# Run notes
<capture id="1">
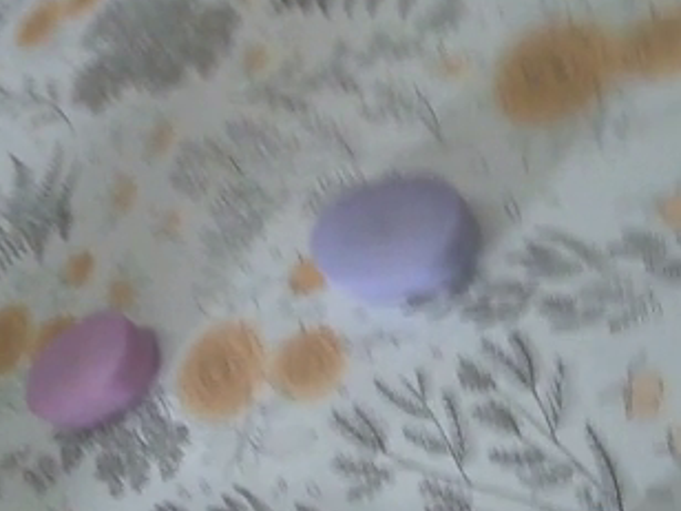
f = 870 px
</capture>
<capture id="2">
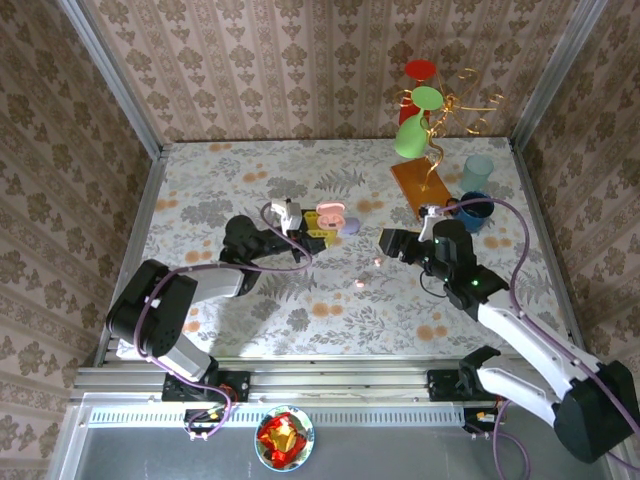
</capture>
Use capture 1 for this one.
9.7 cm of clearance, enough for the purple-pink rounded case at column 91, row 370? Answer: Yes.
